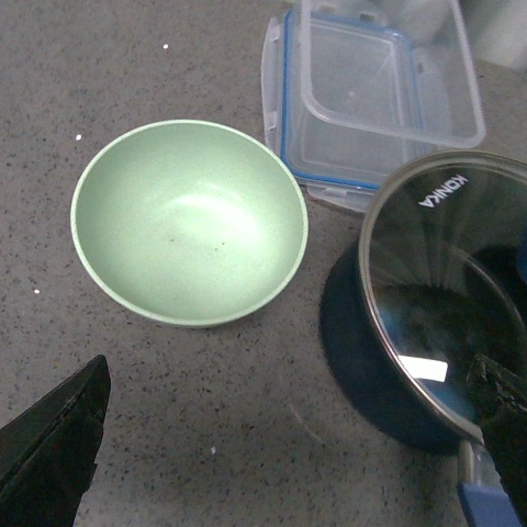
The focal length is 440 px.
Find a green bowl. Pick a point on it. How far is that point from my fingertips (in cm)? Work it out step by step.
Where the fingertips would meet: at (278, 367), depth: about 10.0 cm
Green bowl: at (189, 214), depth: about 30.2 cm
Ahead = object depth - fingertip depth = 30.2 - 10.0 = 20.2 cm
Right of the fingertips: about -4.6 cm
Down from the fingertips: about -6.0 cm
Distance = sqrt(ahead^2 + right^2 + down^2) = sqrt(20.2^2 + (-4.6)^2 + (-6.0)^2) = 21.6 cm
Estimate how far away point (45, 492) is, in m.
0.075
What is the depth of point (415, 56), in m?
0.415
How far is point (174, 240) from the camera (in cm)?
29.6
